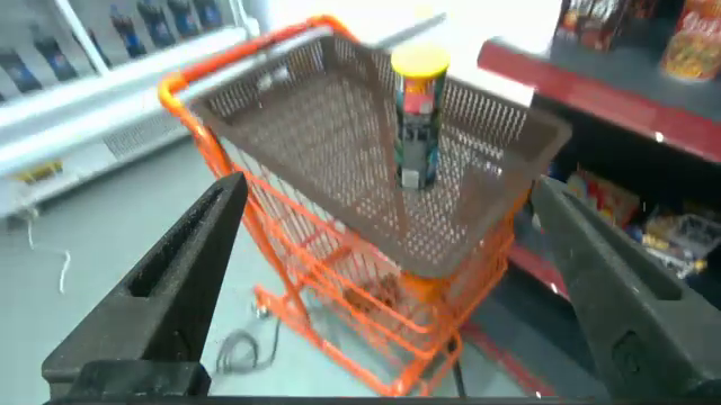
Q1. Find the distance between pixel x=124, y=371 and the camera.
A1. 6 centimeters

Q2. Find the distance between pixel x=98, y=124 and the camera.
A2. 160 centimeters

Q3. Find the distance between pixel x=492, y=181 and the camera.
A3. 61 centimeters

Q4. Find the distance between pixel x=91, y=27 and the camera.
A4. 155 centimeters

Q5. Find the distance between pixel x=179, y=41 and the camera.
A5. 174 centimeters

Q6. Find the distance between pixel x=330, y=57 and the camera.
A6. 78 centimeters

